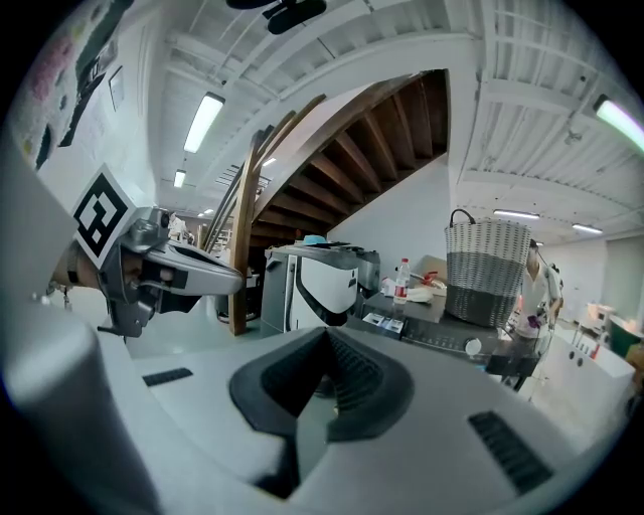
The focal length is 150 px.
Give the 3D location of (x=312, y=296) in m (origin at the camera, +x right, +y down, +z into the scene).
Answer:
(-0.086, 0.267, 0.919)

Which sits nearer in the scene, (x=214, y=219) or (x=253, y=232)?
(x=253, y=232)

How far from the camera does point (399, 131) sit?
111.2 cm

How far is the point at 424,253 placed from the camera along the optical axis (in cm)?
175.2

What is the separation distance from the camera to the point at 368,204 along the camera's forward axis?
2.10 meters

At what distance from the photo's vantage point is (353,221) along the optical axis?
87.30 inches

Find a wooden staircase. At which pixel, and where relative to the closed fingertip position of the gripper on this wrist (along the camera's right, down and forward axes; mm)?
[332, 141], offset (57, -947, 941)

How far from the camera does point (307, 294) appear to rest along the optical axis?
36.61 inches

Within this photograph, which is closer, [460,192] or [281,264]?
[281,264]

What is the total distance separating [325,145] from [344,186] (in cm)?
64.6

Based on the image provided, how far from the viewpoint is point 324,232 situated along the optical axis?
8.066ft

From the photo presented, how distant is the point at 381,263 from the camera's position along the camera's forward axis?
2029 millimetres

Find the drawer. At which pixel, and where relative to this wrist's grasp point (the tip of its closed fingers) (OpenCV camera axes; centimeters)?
[379, 321], offset (23.8, 24.1, 49.6)

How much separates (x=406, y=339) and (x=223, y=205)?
254.3 cm

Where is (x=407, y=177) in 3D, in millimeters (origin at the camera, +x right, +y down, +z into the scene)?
(1094, -1030, 1791)

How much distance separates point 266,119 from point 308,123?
1.813ft

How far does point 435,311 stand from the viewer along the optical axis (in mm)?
589

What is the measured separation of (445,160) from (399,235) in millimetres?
1238

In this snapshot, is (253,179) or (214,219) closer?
(253,179)
